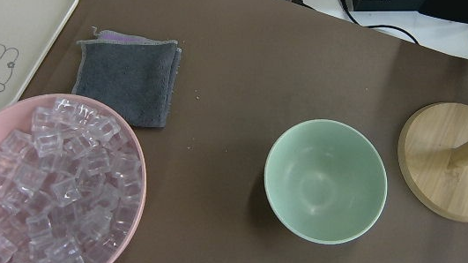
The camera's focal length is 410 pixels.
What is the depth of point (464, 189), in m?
0.491
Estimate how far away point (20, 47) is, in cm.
55.5
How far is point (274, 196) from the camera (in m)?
0.443
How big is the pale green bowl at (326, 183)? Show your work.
Actual span ≈ 13.3 cm
Opposite edges: (325, 119), (325, 244)
Span in the image = 244 - 119 = 125 px
